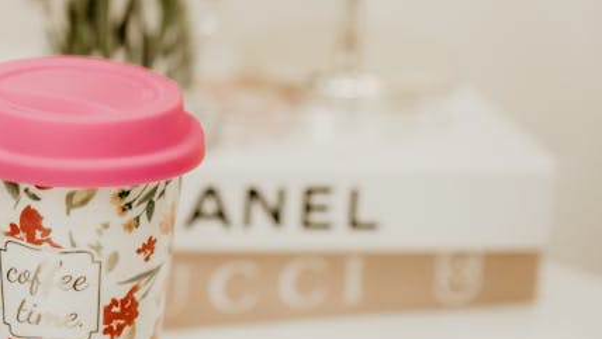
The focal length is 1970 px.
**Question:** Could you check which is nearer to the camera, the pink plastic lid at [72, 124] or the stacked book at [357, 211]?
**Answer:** pink plastic lid

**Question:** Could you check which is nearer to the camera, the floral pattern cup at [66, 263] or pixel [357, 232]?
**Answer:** floral pattern cup at [66, 263]

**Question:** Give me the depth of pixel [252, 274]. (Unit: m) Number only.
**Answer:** 0.896

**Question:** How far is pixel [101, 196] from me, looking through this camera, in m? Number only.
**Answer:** 0.699

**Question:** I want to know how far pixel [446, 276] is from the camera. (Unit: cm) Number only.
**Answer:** 91.6

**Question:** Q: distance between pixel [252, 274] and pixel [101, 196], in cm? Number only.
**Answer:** 21.9

